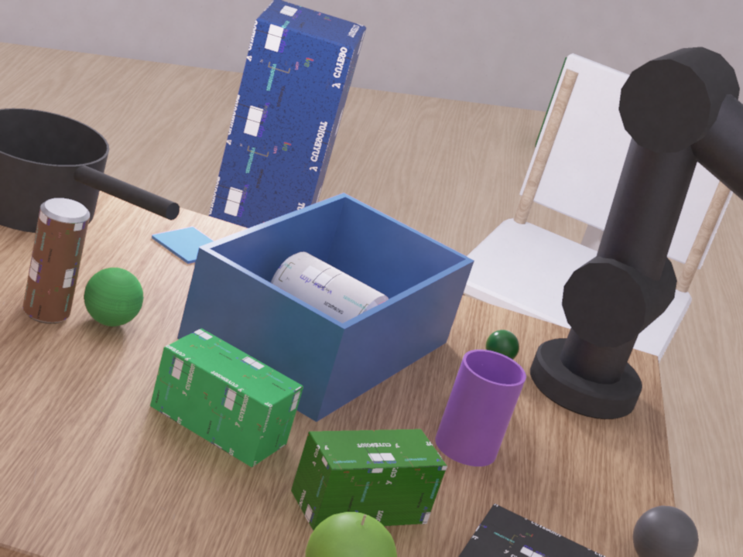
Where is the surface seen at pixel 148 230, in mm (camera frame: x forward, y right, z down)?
(1786, -291, -63)

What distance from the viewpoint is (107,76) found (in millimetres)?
4415

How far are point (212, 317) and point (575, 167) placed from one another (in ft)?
5.117

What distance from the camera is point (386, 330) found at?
1.540 m

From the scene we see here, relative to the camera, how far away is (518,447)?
155.6 centimetres

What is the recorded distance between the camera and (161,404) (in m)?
1.419

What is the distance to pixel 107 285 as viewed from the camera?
151.1 centimetres

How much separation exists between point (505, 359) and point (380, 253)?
297mm

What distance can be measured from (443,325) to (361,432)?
14.47 inches

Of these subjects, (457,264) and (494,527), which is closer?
(494,527)

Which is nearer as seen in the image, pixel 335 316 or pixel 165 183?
pixel 335 316

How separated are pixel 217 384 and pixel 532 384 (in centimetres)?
47.9

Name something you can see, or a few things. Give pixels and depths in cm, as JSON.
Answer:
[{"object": "box", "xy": [226, 396], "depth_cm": 137.2}, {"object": "mug", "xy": [480, 408], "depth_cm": 146.2}]

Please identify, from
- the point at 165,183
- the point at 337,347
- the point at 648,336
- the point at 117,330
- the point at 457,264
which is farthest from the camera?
the point at 165,183

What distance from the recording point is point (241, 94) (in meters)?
2.816

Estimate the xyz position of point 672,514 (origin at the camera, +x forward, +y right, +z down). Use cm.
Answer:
(139.2, 30.7, 24.0)

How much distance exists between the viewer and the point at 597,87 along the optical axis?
2859 millimetres

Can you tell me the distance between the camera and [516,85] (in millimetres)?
5249
